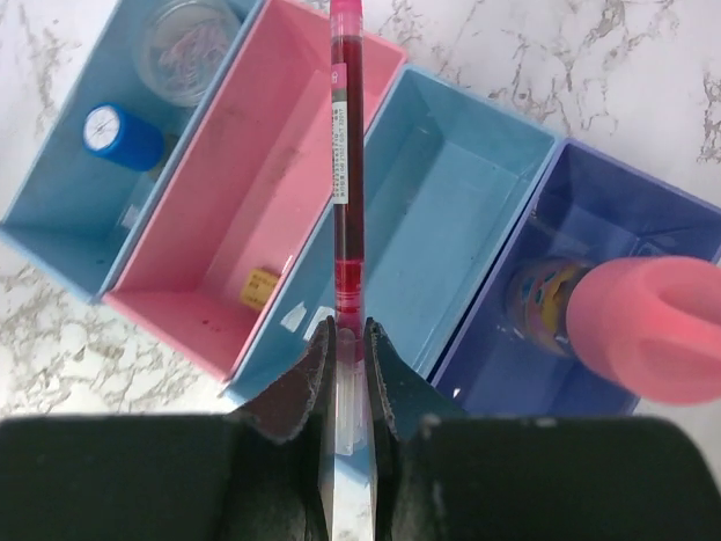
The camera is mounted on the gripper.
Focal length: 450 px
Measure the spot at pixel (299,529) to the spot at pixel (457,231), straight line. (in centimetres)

~20.8 cm

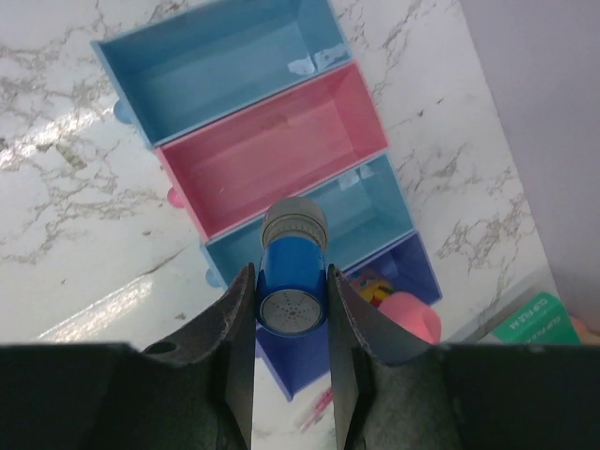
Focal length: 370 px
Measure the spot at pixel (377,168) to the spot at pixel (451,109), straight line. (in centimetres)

~14.1 cm

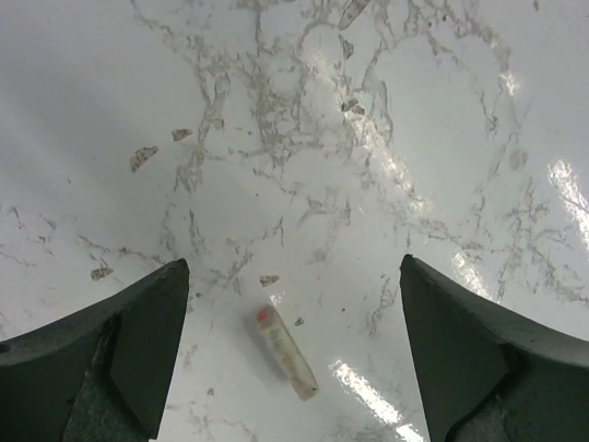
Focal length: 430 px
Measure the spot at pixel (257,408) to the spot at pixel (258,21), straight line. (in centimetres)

~21.5 cm

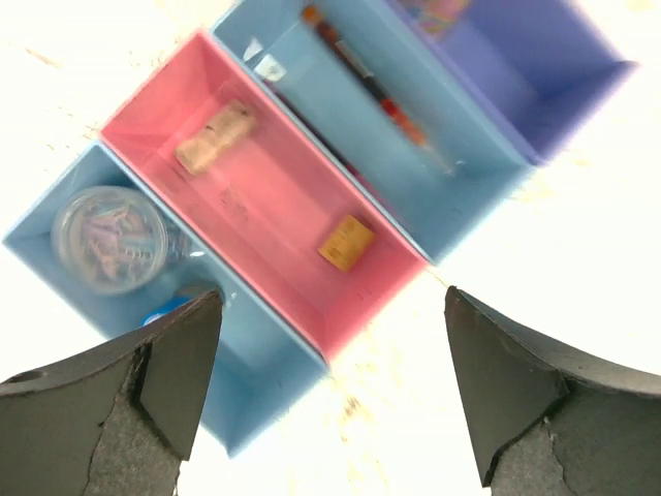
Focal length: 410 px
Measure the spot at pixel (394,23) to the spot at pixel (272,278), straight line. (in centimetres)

~15.6 cm

